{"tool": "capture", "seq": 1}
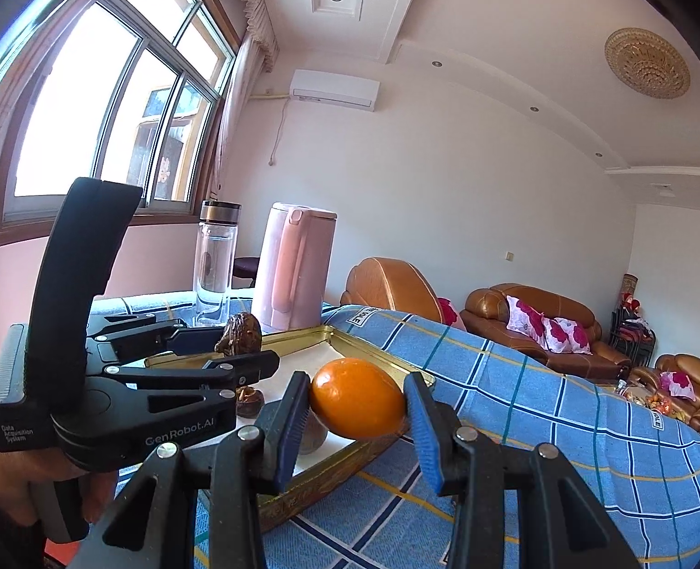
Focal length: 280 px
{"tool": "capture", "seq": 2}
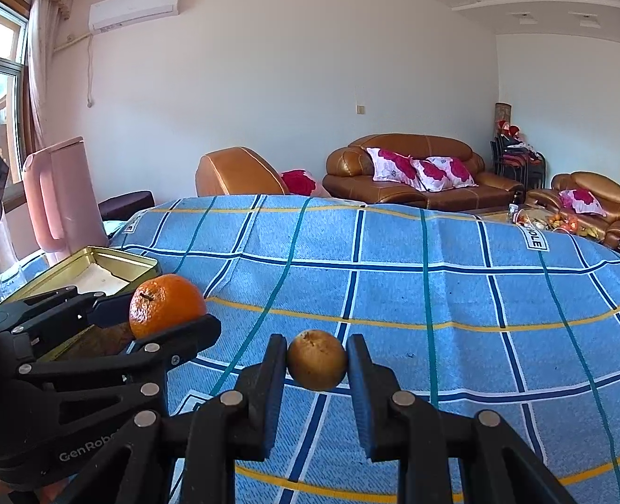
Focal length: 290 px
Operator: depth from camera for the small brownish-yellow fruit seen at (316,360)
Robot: 10.4 centimeters.
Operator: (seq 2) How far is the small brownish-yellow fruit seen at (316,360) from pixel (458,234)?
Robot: 27.3 centimeters.
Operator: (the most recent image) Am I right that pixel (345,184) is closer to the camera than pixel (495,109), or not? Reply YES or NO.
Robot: YES.
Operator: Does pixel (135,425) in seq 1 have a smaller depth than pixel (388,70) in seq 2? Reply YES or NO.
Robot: YES.
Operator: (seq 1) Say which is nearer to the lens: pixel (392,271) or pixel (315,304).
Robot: Pixel (315,304).
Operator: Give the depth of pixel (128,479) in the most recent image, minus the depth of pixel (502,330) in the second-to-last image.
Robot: -197.1 centimeters.
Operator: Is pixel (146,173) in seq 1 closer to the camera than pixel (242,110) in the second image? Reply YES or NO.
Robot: YES.
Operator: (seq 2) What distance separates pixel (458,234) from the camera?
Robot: 30.7 centimeters.
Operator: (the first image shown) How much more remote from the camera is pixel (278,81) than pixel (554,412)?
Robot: 184.2 centimeters.
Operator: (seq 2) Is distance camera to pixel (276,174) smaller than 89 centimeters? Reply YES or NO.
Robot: NO.
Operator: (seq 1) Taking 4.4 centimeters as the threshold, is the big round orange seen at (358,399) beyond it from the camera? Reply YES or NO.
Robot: YES.
